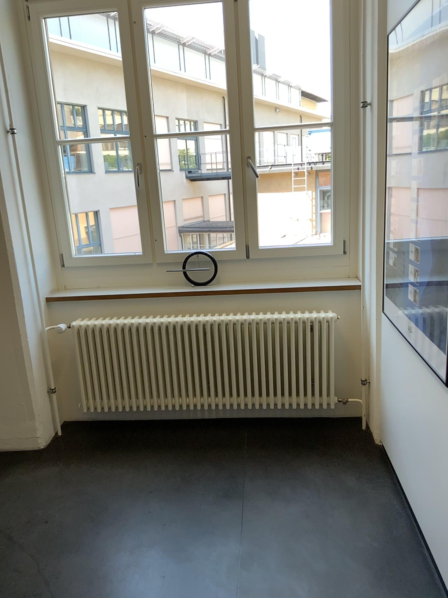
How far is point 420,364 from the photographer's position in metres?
1.99

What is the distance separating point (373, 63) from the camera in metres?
2.42

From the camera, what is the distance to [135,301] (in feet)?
10.4

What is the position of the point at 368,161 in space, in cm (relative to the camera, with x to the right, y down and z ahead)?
(75, -67, 255)

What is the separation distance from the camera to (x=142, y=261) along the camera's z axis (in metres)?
3.28

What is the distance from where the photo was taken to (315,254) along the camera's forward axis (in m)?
3.18

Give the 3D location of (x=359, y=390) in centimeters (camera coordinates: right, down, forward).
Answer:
(86, 61, 312)

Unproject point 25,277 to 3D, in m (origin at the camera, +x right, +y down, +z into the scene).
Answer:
(-1.14, -0.08, 2.88)

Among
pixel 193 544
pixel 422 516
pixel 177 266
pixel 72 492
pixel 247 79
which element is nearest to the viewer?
pixel 422 516

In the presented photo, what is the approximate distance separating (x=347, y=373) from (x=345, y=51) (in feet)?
6.32

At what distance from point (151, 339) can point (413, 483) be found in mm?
1631

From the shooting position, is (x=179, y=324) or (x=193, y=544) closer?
(x=193, y=544)

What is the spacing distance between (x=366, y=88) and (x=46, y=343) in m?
2.40

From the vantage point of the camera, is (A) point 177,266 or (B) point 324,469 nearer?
(B) point 324,469

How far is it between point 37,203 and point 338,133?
1.89 meters

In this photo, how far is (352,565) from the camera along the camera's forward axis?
200cm

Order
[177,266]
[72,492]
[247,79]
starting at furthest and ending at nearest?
[177,266]
[247,79]
[72,492]

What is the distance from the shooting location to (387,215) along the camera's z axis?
2447 mm

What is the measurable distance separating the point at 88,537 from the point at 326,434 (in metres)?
1.47

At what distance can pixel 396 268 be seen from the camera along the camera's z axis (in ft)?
7.07

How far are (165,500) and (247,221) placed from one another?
5.50ft

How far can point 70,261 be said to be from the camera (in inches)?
130

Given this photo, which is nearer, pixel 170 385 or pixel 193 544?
pixel 193 544
